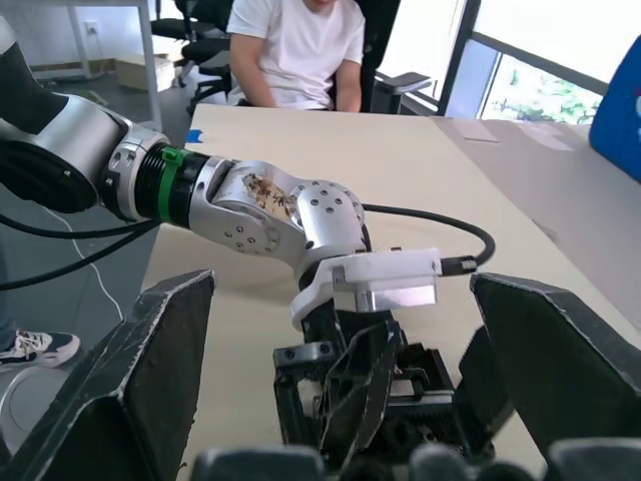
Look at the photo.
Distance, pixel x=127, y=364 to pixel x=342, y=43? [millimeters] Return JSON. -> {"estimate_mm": 1290}
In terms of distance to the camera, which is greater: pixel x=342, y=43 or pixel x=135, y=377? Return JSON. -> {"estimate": "pixel x=342, y=43"}
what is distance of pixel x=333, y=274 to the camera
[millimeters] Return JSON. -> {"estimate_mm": 179}
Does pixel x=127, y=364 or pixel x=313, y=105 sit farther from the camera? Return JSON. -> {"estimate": "pixel x=313, y=105"}
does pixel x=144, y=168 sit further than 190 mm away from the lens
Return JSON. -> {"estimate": true}
